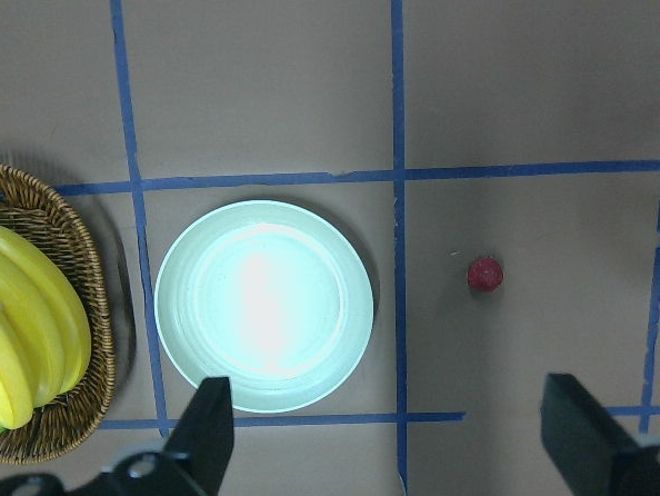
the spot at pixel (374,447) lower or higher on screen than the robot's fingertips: lower
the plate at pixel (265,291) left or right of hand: left
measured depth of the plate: 48.2 cm
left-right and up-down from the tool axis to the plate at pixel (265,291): left 9.7 cm and down 5.3 cm
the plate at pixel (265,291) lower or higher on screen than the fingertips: higher
